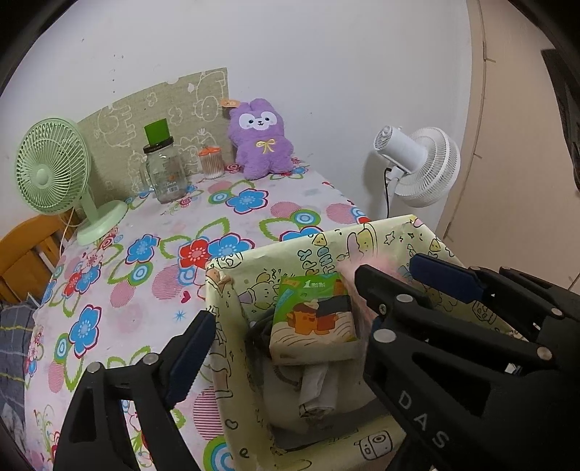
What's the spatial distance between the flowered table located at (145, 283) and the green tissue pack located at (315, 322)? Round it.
27 centimetres
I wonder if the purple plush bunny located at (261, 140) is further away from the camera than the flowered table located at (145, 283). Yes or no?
yes
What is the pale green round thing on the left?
It is a desk fan on a stand.
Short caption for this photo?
Robot gripper over a box of items
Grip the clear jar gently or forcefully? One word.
Gently
